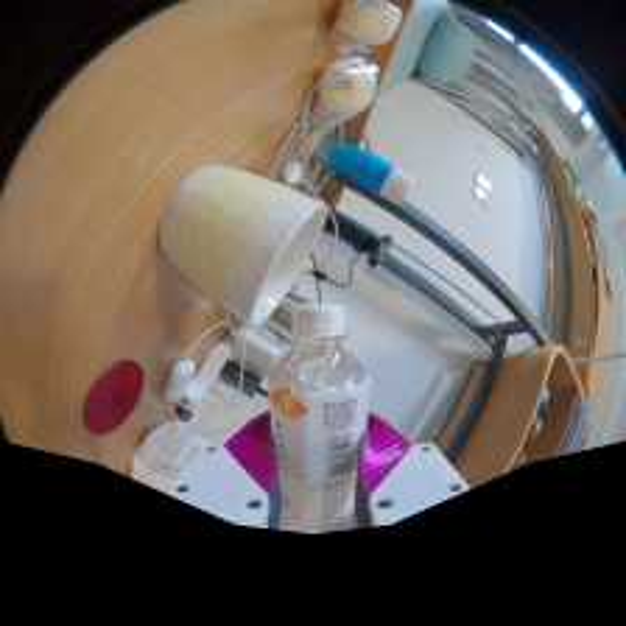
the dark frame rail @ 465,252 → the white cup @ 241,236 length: 35.1 cm.
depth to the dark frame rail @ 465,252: 32.3 cm.
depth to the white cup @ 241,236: 10.8 cm.
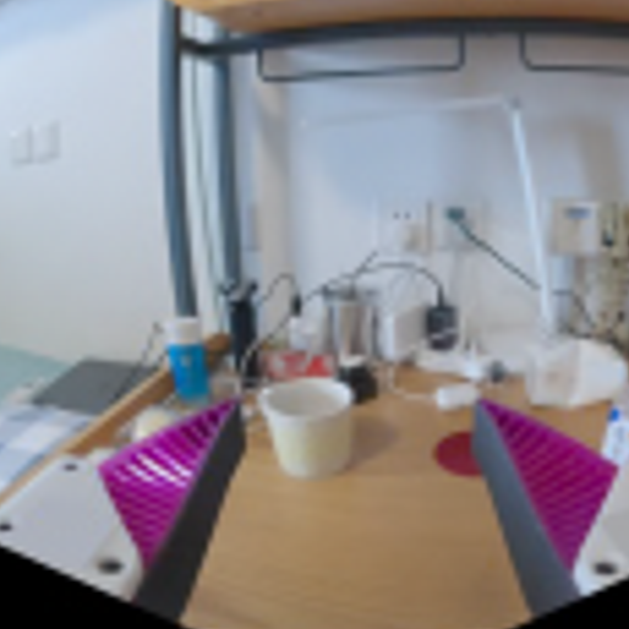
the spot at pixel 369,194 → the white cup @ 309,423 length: 42.8 cm.
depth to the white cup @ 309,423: 45.0 cm.
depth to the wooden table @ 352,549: 38.2 cm.
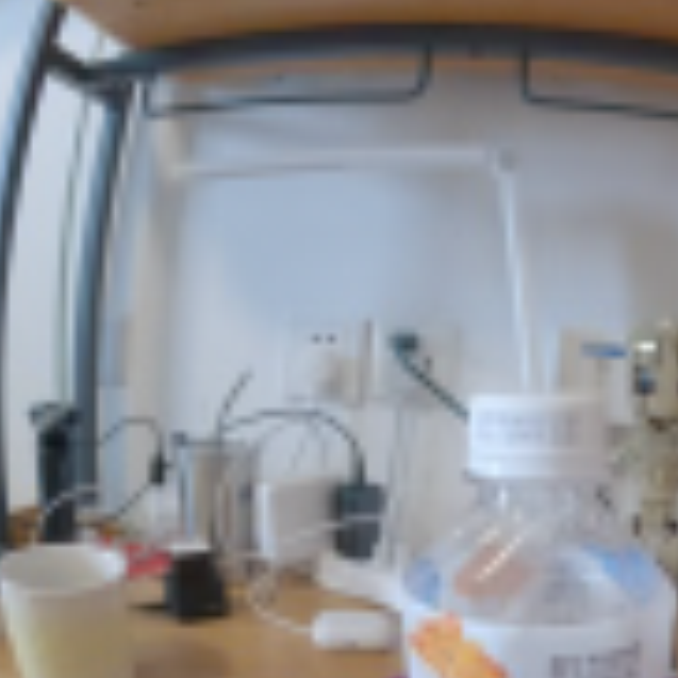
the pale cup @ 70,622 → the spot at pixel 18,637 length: 4.3 cm.
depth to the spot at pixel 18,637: 31.4 cm.
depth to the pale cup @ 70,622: 31.4 cm.
